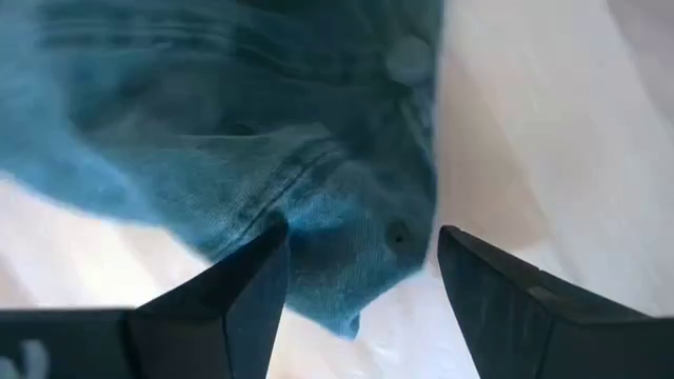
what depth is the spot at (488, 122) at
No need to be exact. 14 centimeters.
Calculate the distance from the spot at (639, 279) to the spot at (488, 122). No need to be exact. 9 centimeters.
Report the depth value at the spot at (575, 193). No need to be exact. 14 centimeters.
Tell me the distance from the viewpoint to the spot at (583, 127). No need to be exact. 13 centimeters.
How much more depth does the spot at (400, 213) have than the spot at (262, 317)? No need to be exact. 5 centimeters.
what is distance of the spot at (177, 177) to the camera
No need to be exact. 14 centimeters.
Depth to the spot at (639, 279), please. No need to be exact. 14 centimeters.
